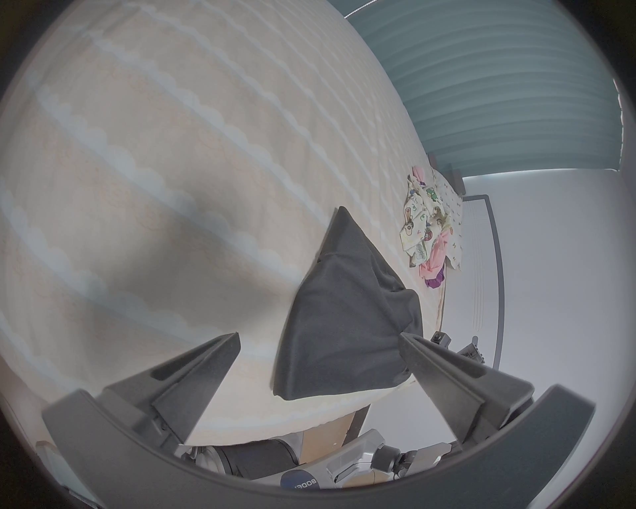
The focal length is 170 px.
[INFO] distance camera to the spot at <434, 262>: 20.2 inches
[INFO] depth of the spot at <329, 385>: 7.1 inches
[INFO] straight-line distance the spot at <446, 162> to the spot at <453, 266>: 43.0 inches
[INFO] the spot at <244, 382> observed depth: 4.7 inches
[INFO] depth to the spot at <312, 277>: 7.0 inches
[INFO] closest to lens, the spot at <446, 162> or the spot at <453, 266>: the spot at <453, 266>
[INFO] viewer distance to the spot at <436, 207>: 18.5 inches
